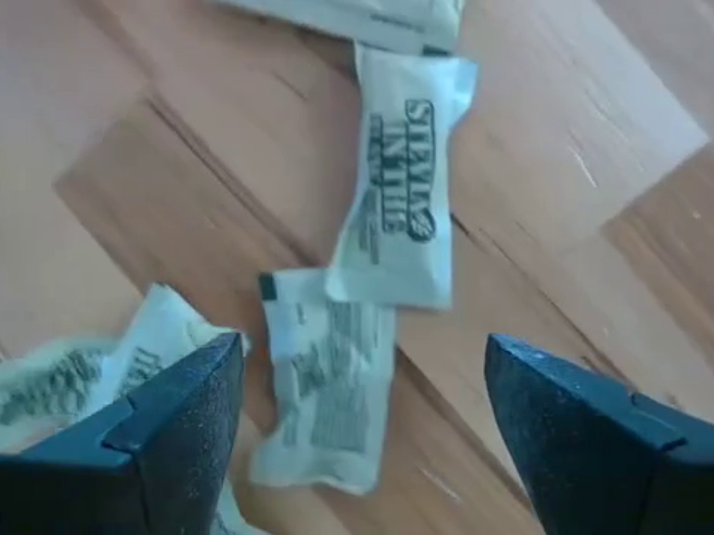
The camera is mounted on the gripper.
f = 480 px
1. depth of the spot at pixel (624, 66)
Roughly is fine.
roughly 12 cm
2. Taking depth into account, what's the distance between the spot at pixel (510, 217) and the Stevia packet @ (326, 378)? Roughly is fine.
roughly 6 cm
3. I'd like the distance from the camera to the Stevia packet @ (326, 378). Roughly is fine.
roughly 13 cm
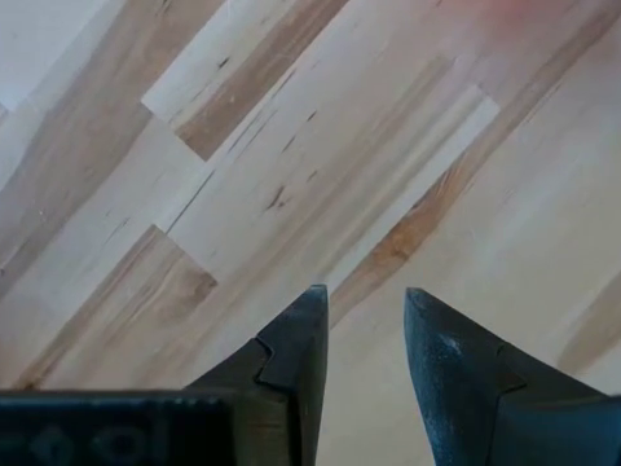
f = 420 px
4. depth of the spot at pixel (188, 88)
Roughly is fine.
roughly 20 cm
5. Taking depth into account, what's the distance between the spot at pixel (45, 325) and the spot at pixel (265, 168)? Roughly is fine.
roughly 14 cm
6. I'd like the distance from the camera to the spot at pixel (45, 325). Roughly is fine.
roughly 22 cm
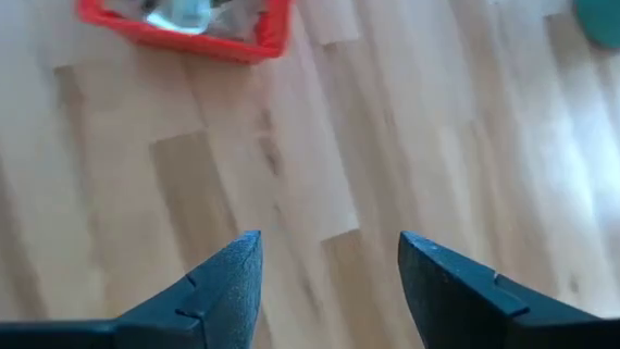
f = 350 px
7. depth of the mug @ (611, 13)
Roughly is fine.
roughly 31 cm
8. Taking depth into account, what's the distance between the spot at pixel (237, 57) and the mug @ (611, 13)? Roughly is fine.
roughly 32 cm
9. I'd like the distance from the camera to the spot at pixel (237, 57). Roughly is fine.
roughly 23 cm
